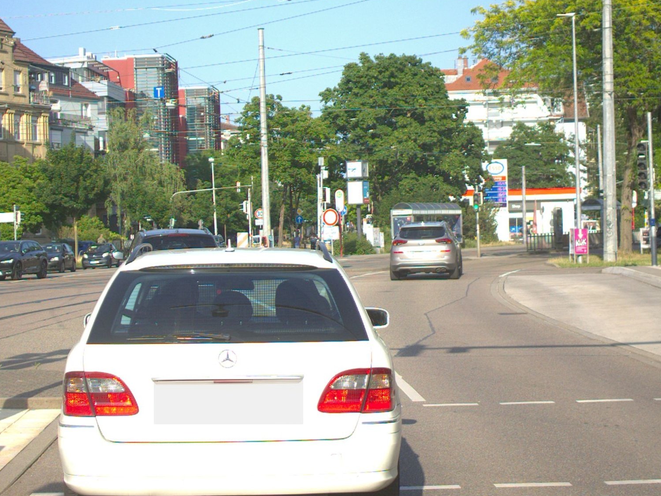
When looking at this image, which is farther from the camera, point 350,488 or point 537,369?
point 537,369

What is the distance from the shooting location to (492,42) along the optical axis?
59175mm

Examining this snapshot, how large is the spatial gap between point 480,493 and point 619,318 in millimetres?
15242

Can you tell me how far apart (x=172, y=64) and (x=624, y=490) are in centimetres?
3470

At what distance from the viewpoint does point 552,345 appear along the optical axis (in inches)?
771

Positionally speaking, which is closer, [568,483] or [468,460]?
[568,483]

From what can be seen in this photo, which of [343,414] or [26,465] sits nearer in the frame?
[343,414]

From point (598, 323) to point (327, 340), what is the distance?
55.1 feet

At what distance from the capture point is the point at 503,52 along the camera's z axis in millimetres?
61049

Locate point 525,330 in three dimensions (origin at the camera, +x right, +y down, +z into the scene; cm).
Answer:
(288, 121, 2227)

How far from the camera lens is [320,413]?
6.92 metres

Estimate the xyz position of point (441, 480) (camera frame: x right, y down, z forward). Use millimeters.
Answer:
(700, 1454, 9492)

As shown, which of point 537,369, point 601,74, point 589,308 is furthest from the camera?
point 601,74

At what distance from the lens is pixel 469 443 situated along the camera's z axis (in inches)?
435

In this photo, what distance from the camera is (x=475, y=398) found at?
14.0 meters

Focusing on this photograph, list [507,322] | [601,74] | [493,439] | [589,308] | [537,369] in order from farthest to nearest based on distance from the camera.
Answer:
[601,74], [589,308], [507,322], [537,369], [493,439]

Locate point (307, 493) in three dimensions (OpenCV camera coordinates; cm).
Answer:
(-10, 111, 686)

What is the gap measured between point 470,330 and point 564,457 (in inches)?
486

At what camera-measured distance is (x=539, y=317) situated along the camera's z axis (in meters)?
25.2

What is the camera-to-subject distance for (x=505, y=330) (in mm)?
22359

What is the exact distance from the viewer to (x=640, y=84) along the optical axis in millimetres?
61792

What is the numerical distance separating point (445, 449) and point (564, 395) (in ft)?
11.3

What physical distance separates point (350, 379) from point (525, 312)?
2015cm
